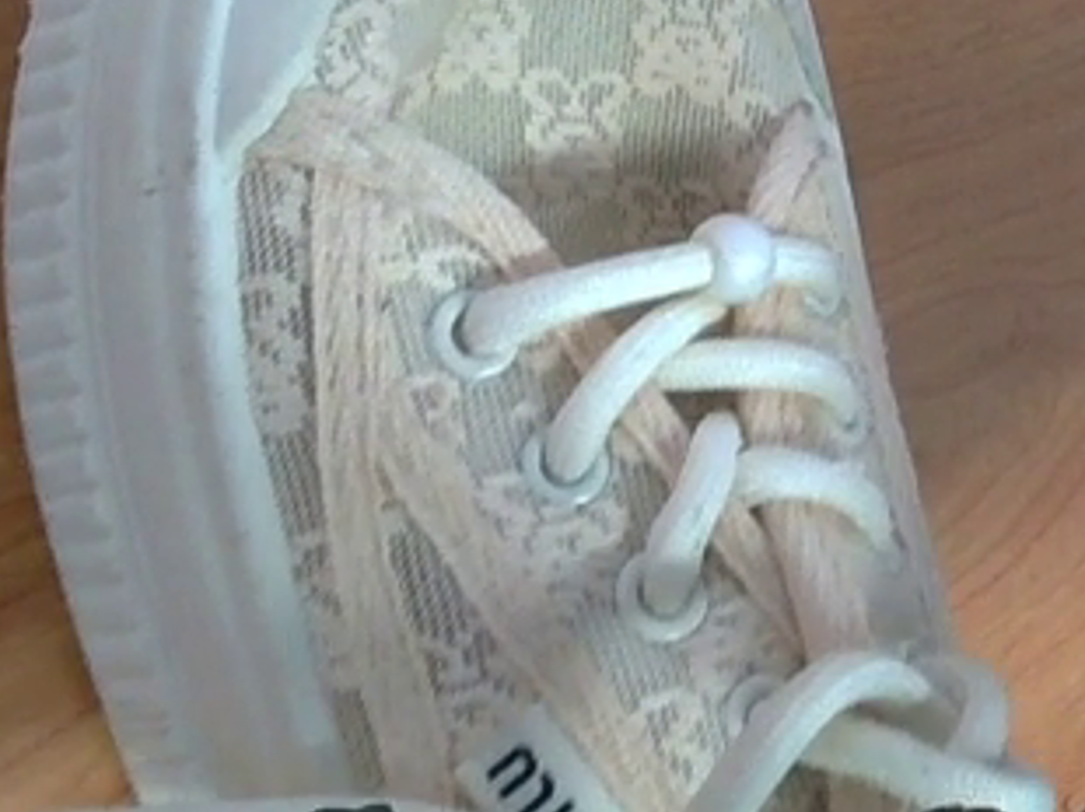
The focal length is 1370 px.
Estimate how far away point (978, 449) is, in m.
0.249
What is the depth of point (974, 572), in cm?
24.5
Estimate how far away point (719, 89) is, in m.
0.165
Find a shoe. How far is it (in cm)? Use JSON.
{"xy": [474, 477], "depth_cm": 13.1}
